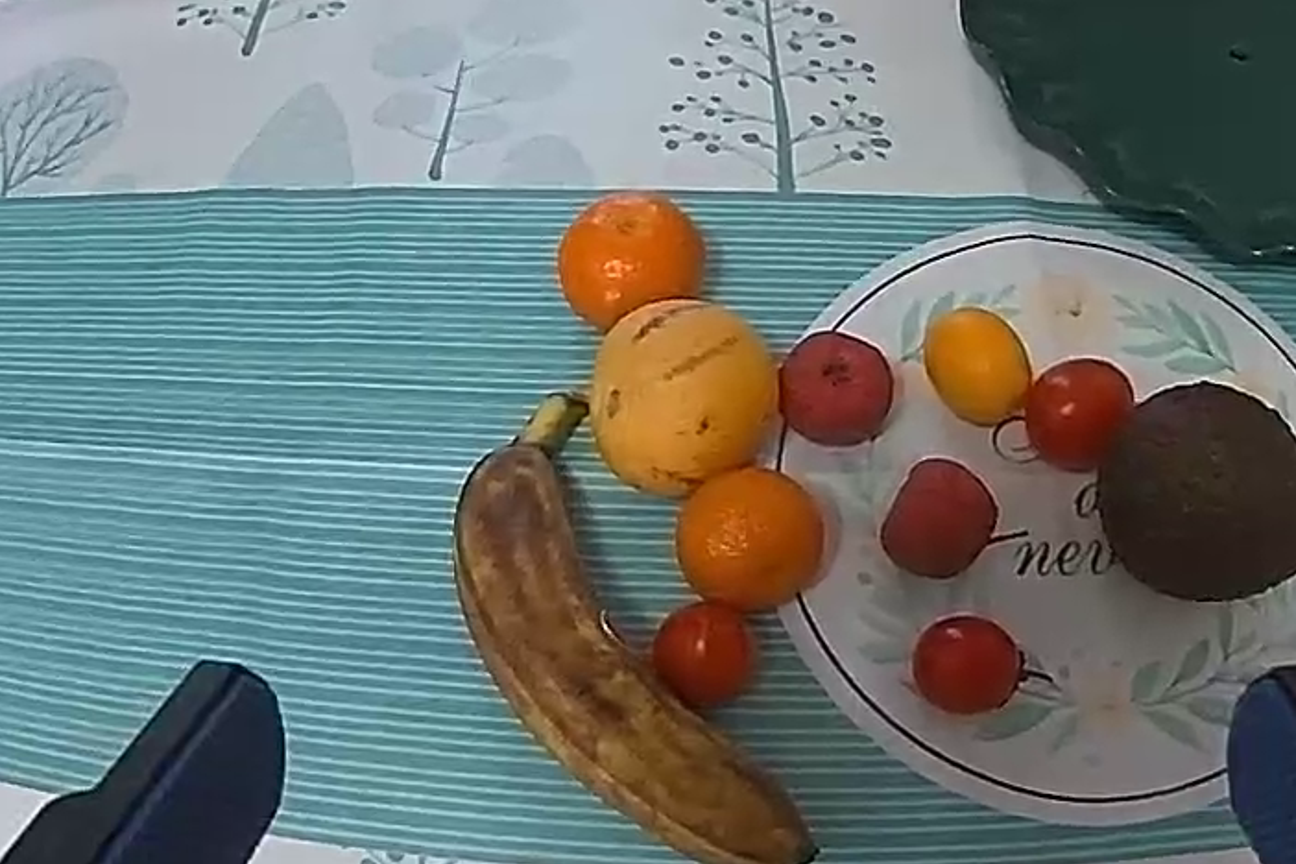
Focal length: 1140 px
Q: How far from the camera would you say the dark green plate @ (1226, 56) is, in cm? No need to be exact.
A: 43 cm
Q: I'd like the distance from the camera to the dark avocado @ (1206, 482). Use cm. No need to be exact.
A: 29 cm
Q: how far away is the larger yellow-orange fruit @ (682, 397) from the camera in this shot
Use cm. No need to be exact.
A: 30 cm
